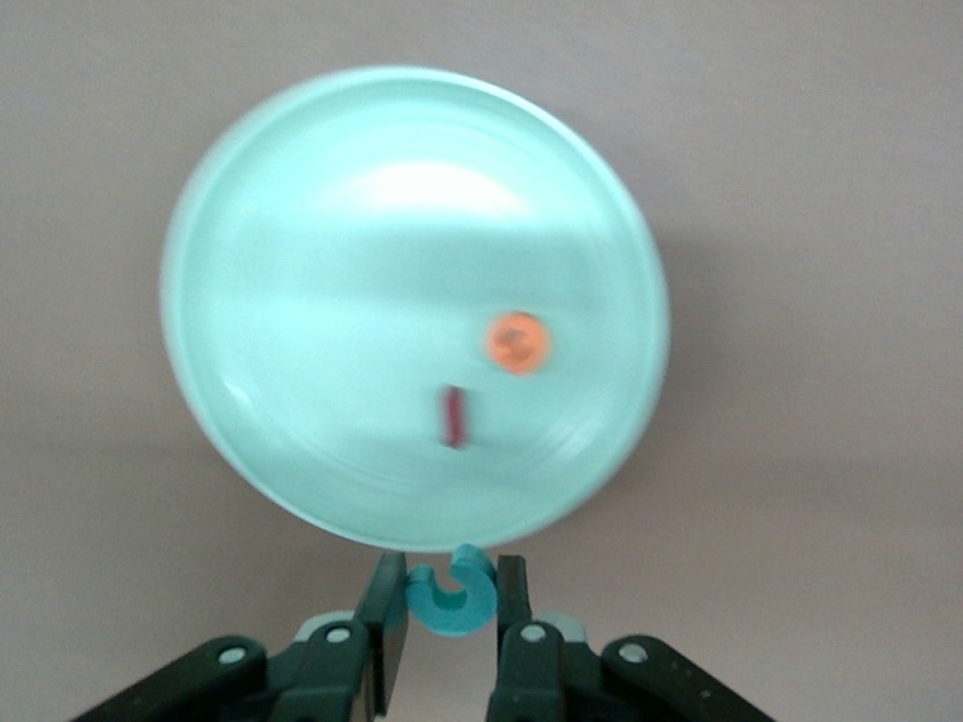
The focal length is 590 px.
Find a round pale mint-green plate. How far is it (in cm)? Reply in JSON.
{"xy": [385, 209], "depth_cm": 23.5}
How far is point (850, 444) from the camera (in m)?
0.27
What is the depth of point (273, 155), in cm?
21.9
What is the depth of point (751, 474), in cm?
27.7
